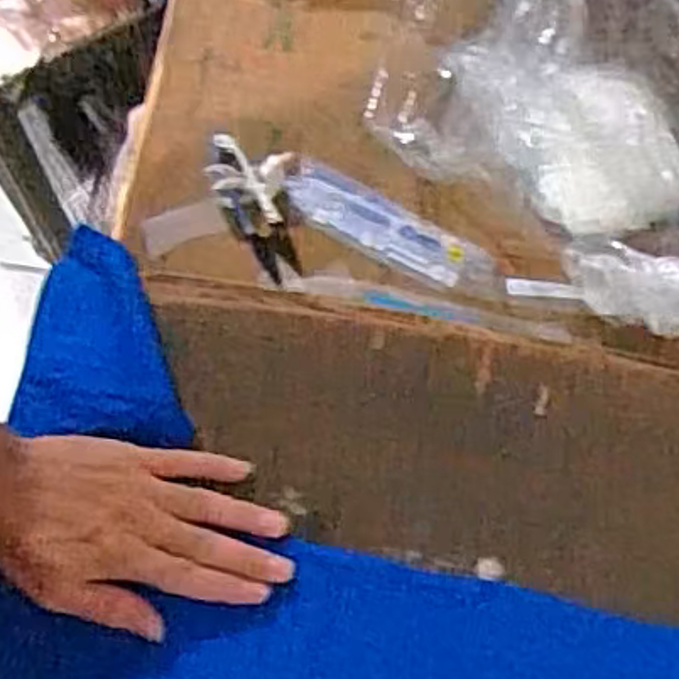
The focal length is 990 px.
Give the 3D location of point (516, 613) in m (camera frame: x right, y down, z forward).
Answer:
(0.100, 0.156, 0.582)

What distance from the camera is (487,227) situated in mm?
712

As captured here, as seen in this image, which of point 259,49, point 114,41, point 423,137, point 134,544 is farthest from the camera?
point 114,41

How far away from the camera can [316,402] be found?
2.049 ft

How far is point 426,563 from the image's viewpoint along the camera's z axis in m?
0.59

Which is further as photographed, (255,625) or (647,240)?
(647,240)

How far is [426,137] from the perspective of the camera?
2.197 feet

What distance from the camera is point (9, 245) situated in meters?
1.63

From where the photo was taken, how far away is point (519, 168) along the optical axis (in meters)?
0.72

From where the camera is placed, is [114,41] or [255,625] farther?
[114,41]

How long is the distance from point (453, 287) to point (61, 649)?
34.9 centimetres

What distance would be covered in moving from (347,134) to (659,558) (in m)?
0.35

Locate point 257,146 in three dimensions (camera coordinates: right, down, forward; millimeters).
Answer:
(-62, -146, 742)

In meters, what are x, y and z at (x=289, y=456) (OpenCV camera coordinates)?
(-0.031, 0.072, 0.611)

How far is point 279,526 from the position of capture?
1.953ft

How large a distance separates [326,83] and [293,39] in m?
0.05

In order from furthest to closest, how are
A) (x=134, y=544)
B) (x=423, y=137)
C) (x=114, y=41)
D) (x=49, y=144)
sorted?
(x=49, y=144) > (x=114, y=41) > (x=423, y=137) > (x=134, y=544)

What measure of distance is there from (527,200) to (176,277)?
255 millimetres

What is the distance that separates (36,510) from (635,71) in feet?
1.66

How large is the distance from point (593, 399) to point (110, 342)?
30.8 cm

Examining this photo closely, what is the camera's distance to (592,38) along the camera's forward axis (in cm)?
71.9

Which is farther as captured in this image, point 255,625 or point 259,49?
point 259,49

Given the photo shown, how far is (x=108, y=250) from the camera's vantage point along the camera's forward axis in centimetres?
65.3
